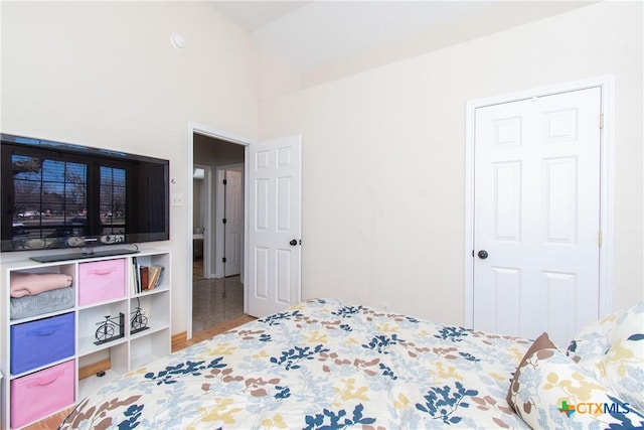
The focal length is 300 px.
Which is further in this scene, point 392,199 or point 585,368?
point 392,199

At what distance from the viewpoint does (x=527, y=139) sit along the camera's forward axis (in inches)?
83.4

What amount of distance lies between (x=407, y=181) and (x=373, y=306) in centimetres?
119

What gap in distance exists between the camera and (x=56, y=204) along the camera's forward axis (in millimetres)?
1865

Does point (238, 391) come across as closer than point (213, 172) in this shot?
Yes

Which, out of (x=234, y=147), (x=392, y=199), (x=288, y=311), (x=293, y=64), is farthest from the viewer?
(x=234, y=147)

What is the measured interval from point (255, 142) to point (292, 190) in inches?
32.2

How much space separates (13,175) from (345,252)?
2.44m

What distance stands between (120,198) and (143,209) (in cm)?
19

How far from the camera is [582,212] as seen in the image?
1.97 m

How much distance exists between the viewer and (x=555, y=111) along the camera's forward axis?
204 centimetres

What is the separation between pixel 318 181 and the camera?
3121 mm

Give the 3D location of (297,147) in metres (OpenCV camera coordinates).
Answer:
(-0.26, -0.71, 3.12)

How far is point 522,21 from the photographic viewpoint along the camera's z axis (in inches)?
109

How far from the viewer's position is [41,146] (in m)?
1.78

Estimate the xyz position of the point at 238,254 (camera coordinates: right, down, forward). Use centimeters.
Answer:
(-161, 76, 573)

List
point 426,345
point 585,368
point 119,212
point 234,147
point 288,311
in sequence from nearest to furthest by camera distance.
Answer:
point 585,368 → point 426,345 → point 288,311 → point 119,212 → point 234,147

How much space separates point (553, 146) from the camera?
204cm

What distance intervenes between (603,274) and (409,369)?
5.47 feet

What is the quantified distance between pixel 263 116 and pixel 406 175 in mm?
1919

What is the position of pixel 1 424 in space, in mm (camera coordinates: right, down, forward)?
(-1762, 1151, 1627)

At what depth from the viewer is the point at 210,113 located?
119 inches
